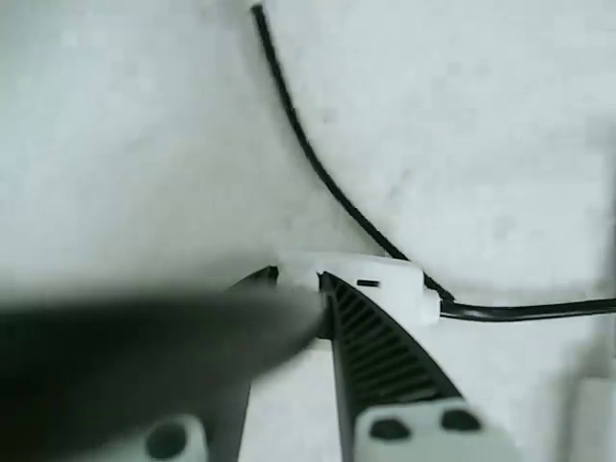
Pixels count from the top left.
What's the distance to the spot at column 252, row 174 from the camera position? 178 mm.
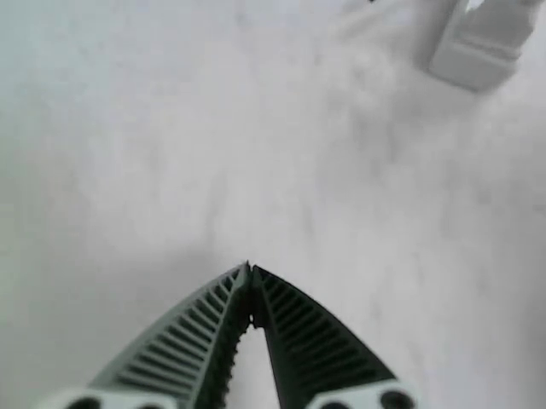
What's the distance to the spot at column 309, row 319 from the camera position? 99 mm.
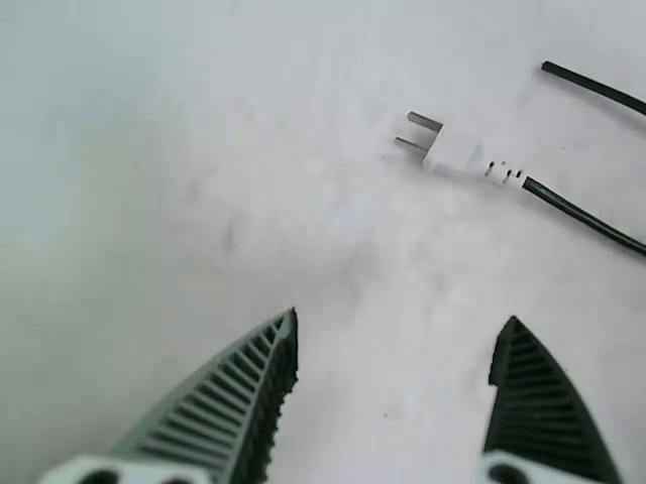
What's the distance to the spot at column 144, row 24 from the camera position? 187 mm.
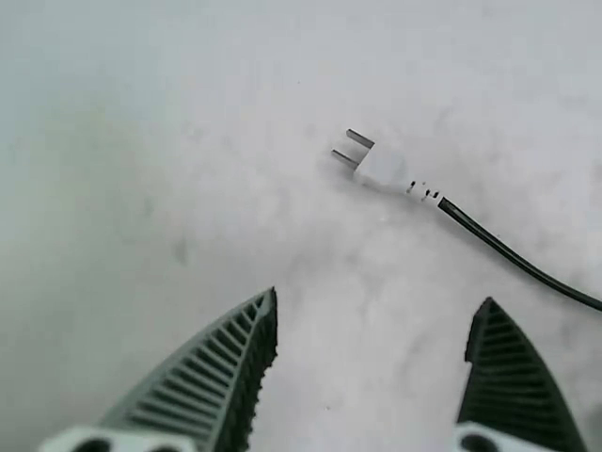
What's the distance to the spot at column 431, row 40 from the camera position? 189 mm.
